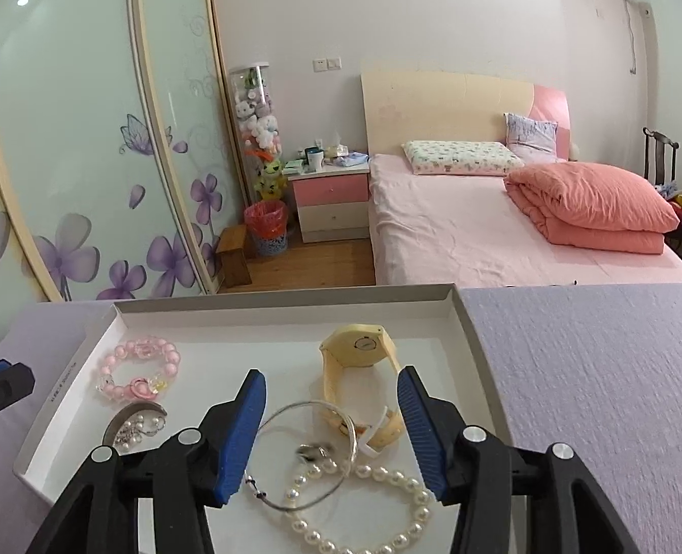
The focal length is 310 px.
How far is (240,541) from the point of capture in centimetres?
11.5

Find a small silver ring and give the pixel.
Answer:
(312, 452)

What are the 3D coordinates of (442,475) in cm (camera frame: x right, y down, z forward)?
(2.5, 4.8, 6.3)

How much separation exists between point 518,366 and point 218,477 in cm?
21.5

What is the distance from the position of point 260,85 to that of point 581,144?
2324mm

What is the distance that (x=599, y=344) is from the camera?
0.653ft

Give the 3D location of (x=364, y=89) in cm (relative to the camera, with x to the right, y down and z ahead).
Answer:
(14.9, -116.6, 168.5)

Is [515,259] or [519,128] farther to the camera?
[519,128]

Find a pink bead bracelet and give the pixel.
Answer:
[140,367]

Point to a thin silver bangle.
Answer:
[305, 404]

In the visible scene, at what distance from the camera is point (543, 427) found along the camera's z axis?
6.05 inches

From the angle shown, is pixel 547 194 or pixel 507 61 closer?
pixel 547 194

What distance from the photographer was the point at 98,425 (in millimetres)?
173

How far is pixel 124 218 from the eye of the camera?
962mm

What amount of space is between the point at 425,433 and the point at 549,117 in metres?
2.39

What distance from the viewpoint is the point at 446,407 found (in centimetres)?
8.5

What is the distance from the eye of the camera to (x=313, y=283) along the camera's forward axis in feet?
5.27

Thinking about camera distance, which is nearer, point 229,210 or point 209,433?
point 209,433

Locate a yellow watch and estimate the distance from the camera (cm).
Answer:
(359, 347), 19.9 cm

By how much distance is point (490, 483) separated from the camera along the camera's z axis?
53 millimetres

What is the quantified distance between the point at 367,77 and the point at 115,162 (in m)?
1.48

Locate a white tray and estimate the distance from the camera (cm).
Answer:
(283, 299), 25.2 cm
